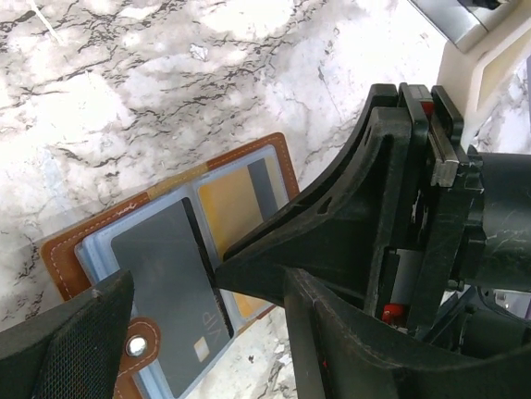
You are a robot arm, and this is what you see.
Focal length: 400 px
As seen in the picture, which way should the gripper move horizontally to close the gap between itself and the grey credit card? Answer: left
Would a 6 centimetres advance of the gripper leave its fingertips short of the spot where they're even with the card holder @ 216,176? Answer: yes
Down or up: in the picture, where is the grey credit card compared with the card holder @ 216,176? Answer: down
Moving forward 8.2 centimetres, would the gripper's fingertips stop short of the grey credit card? Answer: no
